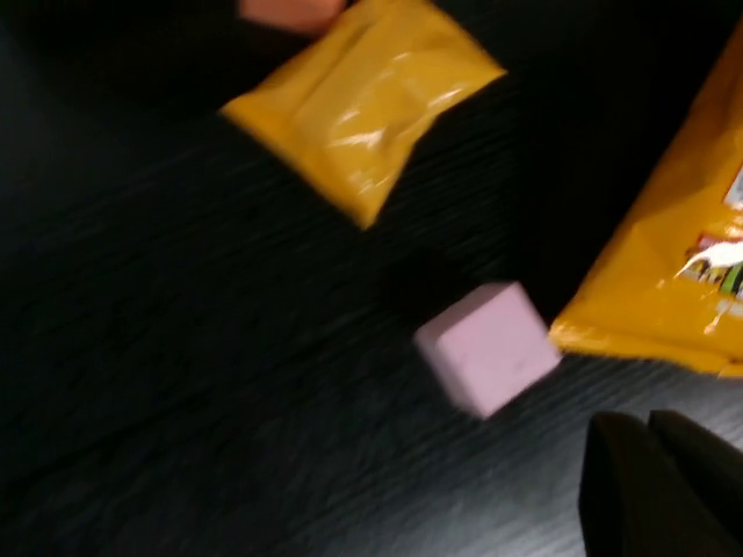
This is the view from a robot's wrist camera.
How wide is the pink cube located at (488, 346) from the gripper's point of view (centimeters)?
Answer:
approximately 5 cm
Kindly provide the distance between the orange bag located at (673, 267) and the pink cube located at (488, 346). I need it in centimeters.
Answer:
approximately 8 cm
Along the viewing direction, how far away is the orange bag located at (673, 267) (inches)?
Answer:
approximately 11 in
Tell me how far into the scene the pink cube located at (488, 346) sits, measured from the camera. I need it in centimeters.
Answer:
approximately 26 cm
